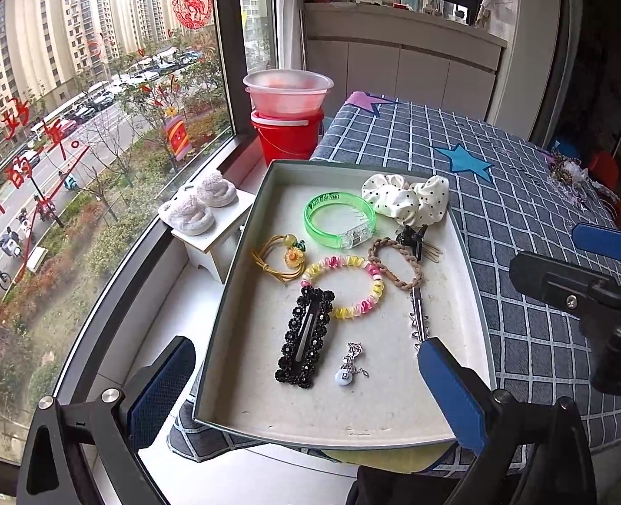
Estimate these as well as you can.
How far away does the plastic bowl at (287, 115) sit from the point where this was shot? 1.032 meters
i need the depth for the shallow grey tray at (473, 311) 0.197 meters
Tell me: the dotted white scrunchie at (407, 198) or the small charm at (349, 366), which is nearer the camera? the small charm
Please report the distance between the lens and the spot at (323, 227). 0.285 meters
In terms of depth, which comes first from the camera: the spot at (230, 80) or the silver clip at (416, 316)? the silver clip at (416, 316)
